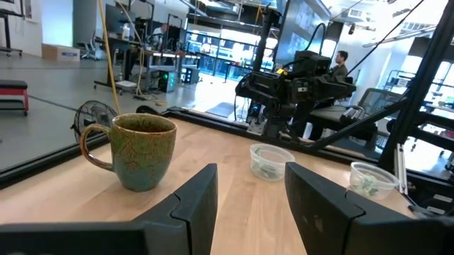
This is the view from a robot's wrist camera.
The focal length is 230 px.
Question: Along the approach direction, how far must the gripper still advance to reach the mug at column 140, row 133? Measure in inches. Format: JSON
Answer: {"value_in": 8.8}

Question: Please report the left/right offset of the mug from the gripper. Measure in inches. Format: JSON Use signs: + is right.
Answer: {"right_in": -5.6}

